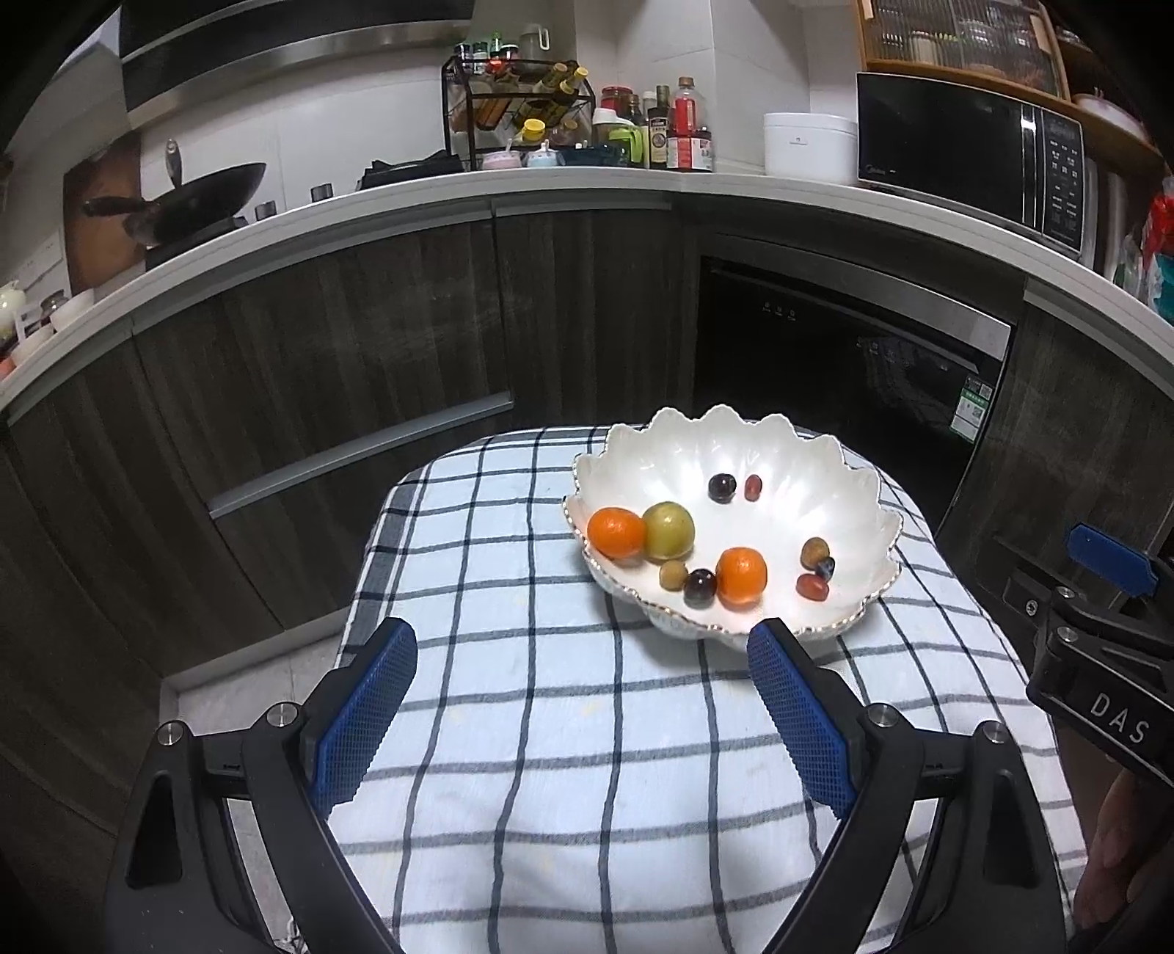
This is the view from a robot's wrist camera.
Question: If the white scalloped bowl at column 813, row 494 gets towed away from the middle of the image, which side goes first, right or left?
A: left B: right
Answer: B

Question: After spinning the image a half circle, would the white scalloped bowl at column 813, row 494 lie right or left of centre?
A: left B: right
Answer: A

